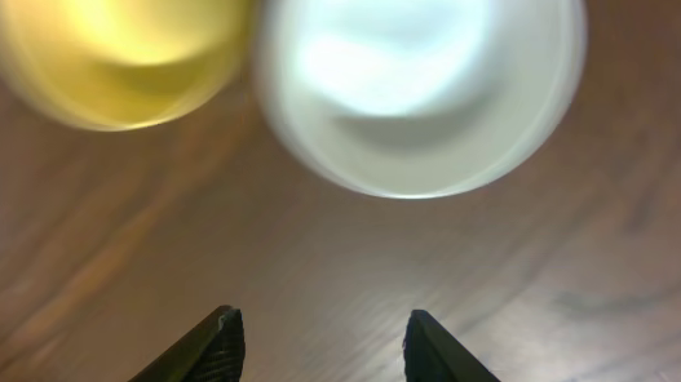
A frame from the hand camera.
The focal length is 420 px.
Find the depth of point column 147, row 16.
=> Estimated at 8.5 inches.
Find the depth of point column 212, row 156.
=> Estimated at 9.0 inches.
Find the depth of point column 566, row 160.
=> Estimated at 8.3 inches.
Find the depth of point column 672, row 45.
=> Estimated at 7.8 inches.
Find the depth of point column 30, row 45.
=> Estimated at 7.4 inches.
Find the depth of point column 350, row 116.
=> Estimated at 8.5 inches.
